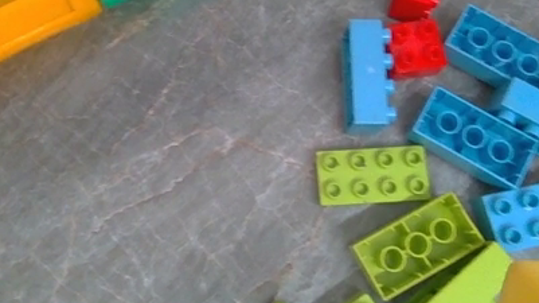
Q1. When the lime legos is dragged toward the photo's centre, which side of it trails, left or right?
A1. right

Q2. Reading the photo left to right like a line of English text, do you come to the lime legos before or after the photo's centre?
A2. after

